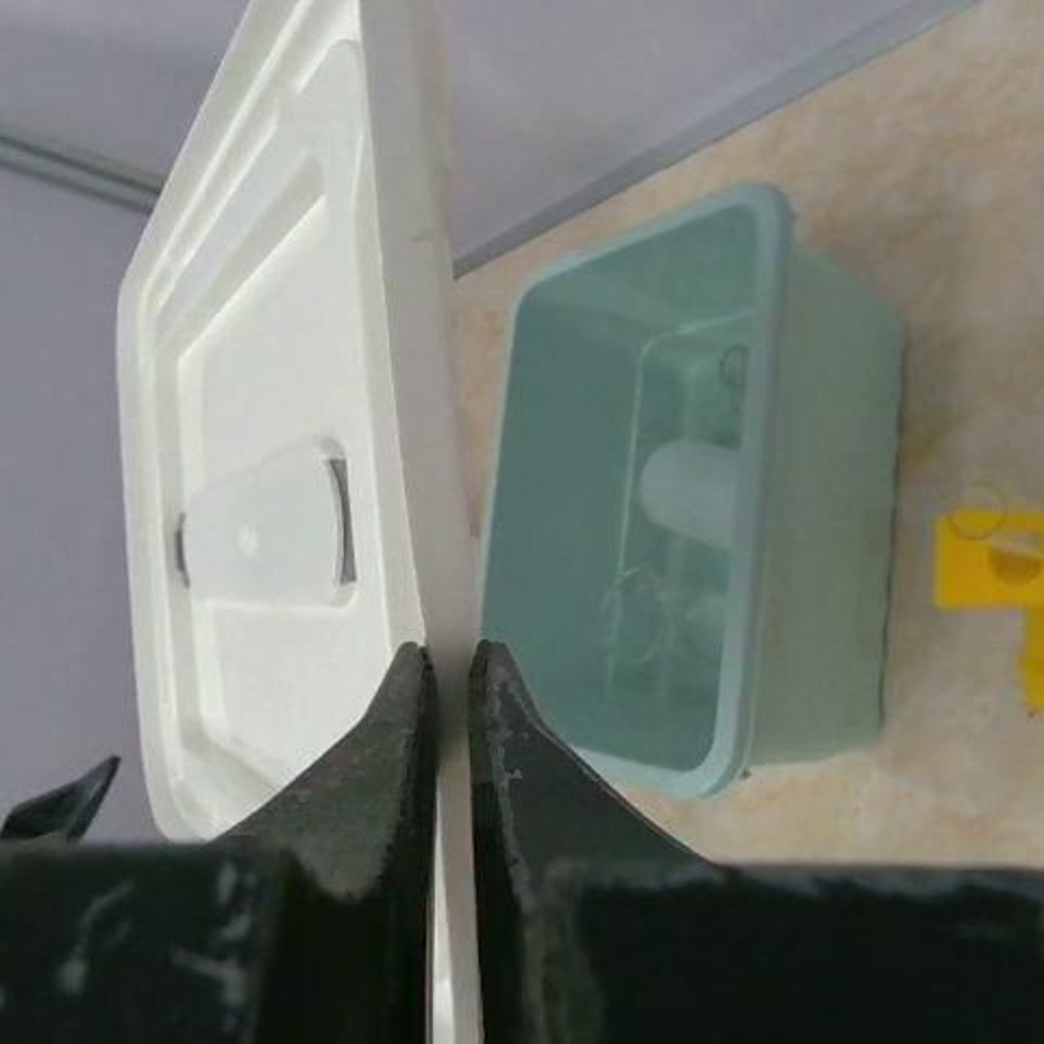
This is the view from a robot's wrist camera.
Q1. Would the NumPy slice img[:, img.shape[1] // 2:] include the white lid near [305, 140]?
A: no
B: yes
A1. A

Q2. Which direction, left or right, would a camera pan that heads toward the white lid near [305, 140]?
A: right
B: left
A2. B

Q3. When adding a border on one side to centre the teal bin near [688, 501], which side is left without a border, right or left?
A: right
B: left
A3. B

